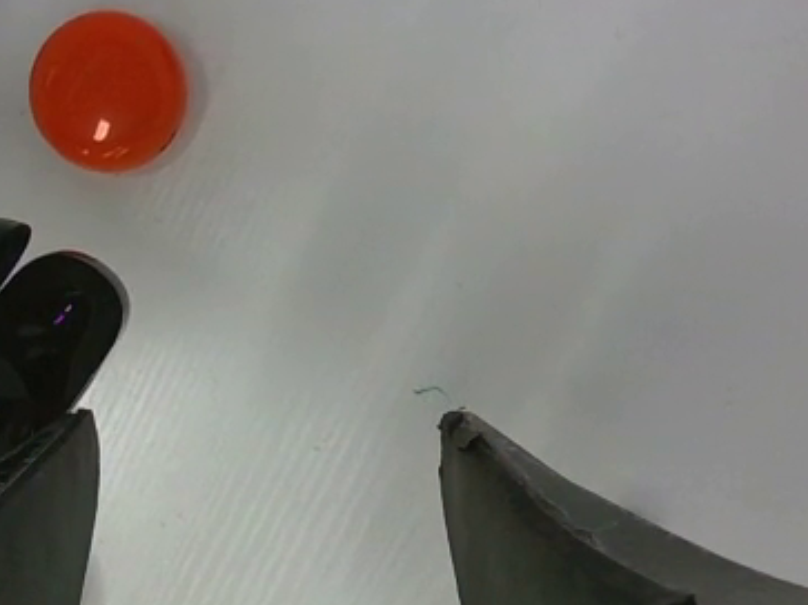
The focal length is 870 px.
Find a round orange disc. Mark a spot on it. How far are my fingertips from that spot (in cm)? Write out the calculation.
Where the fingertips would meet: pixel (267, 430), depth ≈ 14.9 cm
Round orange disc: pixel (107, 74), depth ≈ 26.3 cm
Ahead = object depth - fingertip depth = 26.3 - 14.9 = 11.4 cm
Right of the fingertips ≈ -5.0 cm
Down from the fingertips ≈ -9.5 cm
Straight-line distance = √(ahead² + right² + down²) = √(11.4² + (-5.0)² + (-9.5)²) = 15.7 cm
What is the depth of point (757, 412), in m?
0.262
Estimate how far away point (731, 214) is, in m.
0.260
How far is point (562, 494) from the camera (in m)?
0.105
